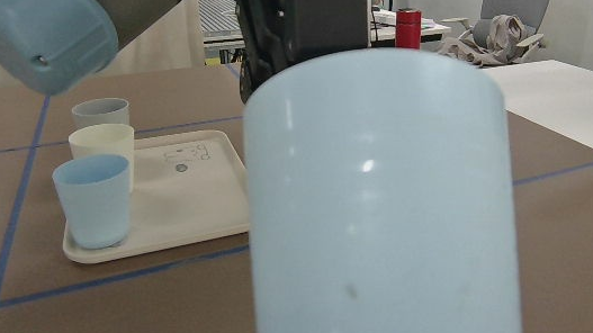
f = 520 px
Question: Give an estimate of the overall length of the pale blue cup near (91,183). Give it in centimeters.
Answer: Around 10.1 centimeters long.

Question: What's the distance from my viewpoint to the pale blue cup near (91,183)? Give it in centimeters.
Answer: Its depth is about 52.5 centimeters.

